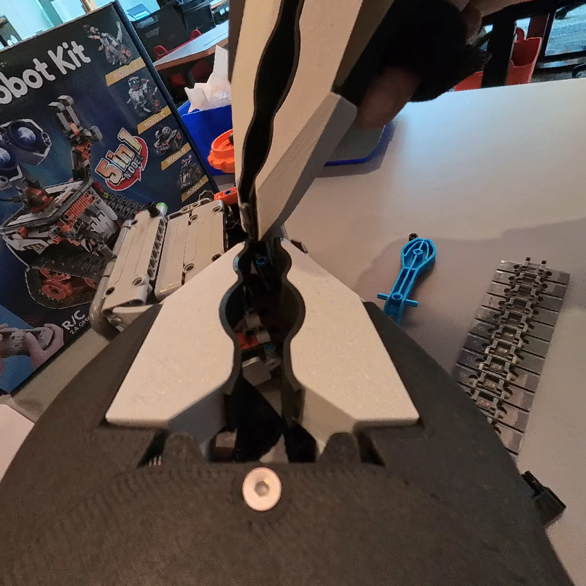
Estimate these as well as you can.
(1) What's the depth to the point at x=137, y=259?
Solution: 16.6 cm
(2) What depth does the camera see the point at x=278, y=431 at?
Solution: 20.4 cm
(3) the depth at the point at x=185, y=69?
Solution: 199.3 cm
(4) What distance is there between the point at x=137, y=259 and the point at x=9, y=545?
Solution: 14.2 cm
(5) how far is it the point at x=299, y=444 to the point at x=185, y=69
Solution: 256.7 cm
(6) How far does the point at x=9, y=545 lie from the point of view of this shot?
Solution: 4.5 cm
